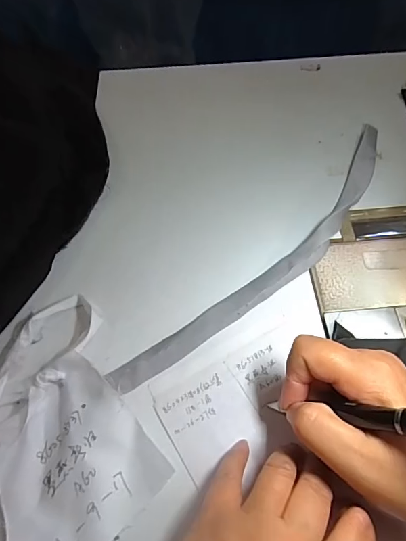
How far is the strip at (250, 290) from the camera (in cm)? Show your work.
Endpoints: (120, 393), (376, 143)
Actual size ≈ 28.5 cm
Apparent size = sqrt((376 - 120)^2 + (393 - 143)^2) = 358 px
Focal length ≈ 410 px
Depth = focal length * actual size / apparent size = 410 * 28.5 / 358 = 32.6 cm
